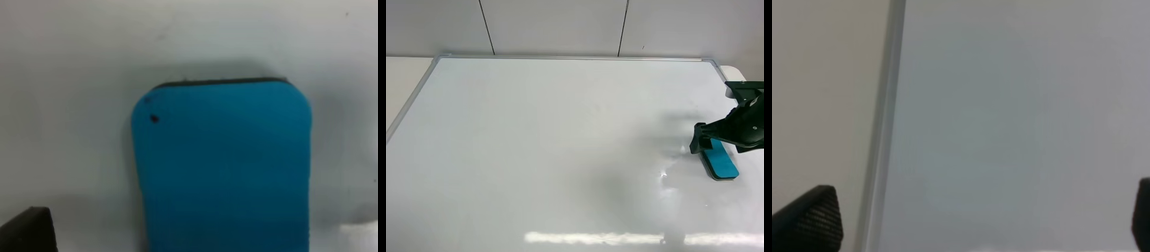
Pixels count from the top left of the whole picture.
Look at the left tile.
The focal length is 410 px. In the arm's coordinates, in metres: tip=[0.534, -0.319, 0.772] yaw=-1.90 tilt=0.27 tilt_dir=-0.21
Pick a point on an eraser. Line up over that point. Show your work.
Eraser: at (223, 194)
Going straight down, the gripper lands at: (233, 232)
Gap right in the picture ≈ -0.003 m
Gap up in the picture ≈ 0.013 m
Picture right, in the arm's axes = (cos(yaw), sin(yaw)) = (cos(-1.90), sin(-1.90)) = (-0.323, -0.946)
Picture up, in the arm's axes = (-sin(yaw), cos(yaw)) = (0.946, -0.323)
Move = gap right × picture right + gap up × picture up = -0.003 × (-0.323, -0.946) + 0.013 × (0.946, -0.323) = (0.013, -0.001) m
New position = tip + move = (0.534, -0.319) + (0.013, -0.001) = (0.547, -0.320) m
Length of the move = √(0.013² + (-0.001)²) = 0.013 m
Lined up before moving (within 0.02 m)? 0.013 < 0.02, so yes
